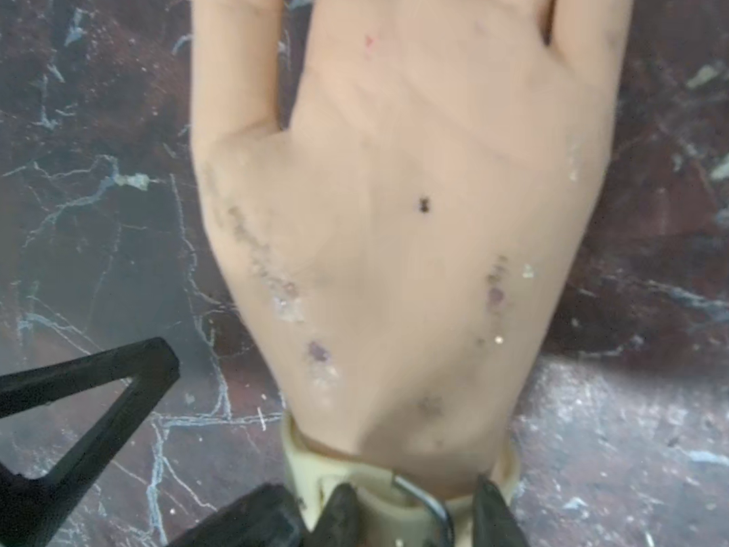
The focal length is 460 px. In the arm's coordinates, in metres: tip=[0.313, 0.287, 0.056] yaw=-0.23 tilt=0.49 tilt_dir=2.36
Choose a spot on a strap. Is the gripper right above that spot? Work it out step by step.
Strap: pixel (398, 524)
Where the gripper would land: (415, 506)
Error right in the image ~ -0.002 m
Error up in the image ~ -0.003 m
Image right, in the arm's axes = (cos(yaw), sin(yaw)) = (cos(-0.23), sin(-0.23)) = (0.974, -0.228)
Image up, in the arm's axes = (-sin(yaw), cos(yaw)) = (0.228, 0.974)
Move = error right * image right + error up * image up = -0.002 * (0.974, -0.228) + (-0.003) * (0.228, 0.974) = (-0.003, -0.002) m
Target = tip + move = (0.313, 0.287) + (-0.003, -0.002) = (0.310, 0.285) m
Distance to move = sqrt((-0.003)**2 + (-0.002)**2) = 0.004 m
Lined up (within 0.02 m)? 0.004 < 0.02, so yes
